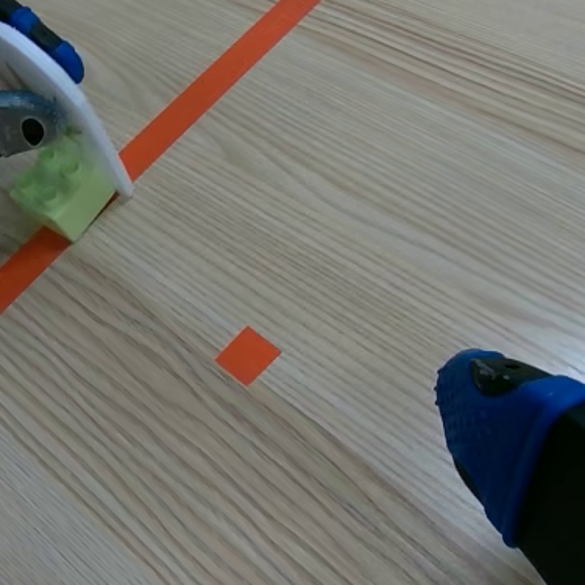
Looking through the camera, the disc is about 9.1in away.
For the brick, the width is 1.4in.
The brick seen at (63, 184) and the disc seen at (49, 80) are 1.9in apart.
